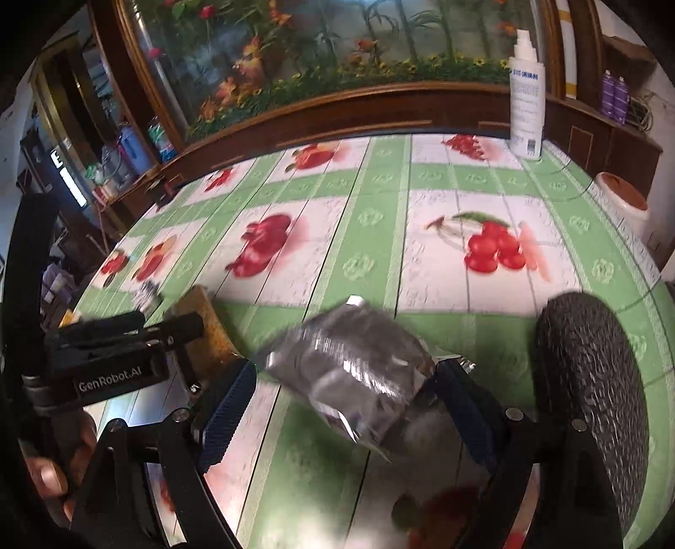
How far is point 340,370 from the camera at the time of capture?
0.12 metres

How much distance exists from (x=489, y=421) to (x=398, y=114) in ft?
3.43

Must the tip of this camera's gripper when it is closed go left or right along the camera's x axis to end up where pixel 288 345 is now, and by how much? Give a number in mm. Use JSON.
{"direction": "left", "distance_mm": 30}

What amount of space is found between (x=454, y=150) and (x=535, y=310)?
0.765 feet

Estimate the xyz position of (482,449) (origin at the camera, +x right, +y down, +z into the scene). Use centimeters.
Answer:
(4.2, 4.8, 6.0)

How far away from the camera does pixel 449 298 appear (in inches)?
6.02

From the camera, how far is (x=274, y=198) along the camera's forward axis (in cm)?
29.0

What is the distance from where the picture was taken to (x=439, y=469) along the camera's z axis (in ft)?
0.32

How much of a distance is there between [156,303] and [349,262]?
0.21 m

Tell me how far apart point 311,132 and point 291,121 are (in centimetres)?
10.0

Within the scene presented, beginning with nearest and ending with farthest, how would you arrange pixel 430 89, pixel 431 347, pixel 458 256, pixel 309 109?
pixel 431 347
pixel 458 256
pixel 430 89
pixel 309 109

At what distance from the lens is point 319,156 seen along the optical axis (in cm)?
33.1

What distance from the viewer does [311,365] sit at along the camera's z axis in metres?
0.12

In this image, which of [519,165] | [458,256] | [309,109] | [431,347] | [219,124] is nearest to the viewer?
[431,347]

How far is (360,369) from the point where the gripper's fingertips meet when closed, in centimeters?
1.7

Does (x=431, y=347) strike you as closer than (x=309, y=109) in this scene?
Yes

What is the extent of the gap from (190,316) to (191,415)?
10.2 cm

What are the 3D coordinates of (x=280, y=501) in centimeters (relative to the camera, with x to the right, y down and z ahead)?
(-3.4, 11.2, 10.1)

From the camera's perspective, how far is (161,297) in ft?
0.77

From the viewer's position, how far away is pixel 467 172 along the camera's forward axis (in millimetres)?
235

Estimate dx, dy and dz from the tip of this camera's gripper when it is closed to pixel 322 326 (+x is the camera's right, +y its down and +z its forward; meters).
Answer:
(-0.012, -0.018, 0.002)

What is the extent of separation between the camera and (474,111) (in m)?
0.72

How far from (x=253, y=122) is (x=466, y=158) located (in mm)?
1014

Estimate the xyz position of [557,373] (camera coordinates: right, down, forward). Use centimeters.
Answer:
(9.3, 3.6, 8.0)

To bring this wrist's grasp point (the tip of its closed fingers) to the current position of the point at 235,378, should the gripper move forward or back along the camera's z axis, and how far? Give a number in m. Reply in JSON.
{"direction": "back", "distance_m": 0.038}

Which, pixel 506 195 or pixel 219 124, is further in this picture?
pixel 219 124

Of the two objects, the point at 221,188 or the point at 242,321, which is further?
the point at 221,188
